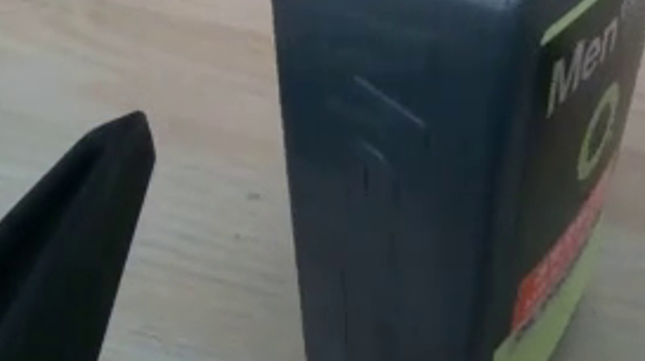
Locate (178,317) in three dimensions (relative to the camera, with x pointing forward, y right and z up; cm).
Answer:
(17.1, -3.1, -2.9)

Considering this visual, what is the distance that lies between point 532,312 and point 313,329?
0.115 ft

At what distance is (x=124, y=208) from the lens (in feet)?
0.355

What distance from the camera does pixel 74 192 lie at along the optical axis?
10.1 centimetres

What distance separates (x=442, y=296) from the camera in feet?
0.335

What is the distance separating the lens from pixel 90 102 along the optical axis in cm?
23.5

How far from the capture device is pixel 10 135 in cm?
22.4

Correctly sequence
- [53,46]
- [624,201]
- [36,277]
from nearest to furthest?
[36,277] → [624,201] → [53,46]

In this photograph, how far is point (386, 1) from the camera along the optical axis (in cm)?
8.0

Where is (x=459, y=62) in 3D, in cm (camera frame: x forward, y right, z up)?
(7.9, 1.4, 1.2)

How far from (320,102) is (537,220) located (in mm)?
32

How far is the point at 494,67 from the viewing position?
0.077 metres

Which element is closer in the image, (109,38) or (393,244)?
(393,244)

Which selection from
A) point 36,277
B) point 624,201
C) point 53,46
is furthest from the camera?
point 53,46

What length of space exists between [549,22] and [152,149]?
2.60 inches

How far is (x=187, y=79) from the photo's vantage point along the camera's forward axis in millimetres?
241

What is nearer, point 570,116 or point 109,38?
point 570,116

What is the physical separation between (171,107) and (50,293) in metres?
0.149

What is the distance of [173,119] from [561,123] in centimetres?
15.3

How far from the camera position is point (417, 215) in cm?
9.6

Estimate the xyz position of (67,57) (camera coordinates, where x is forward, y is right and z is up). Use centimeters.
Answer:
(25.4, -8.1, 4.0)
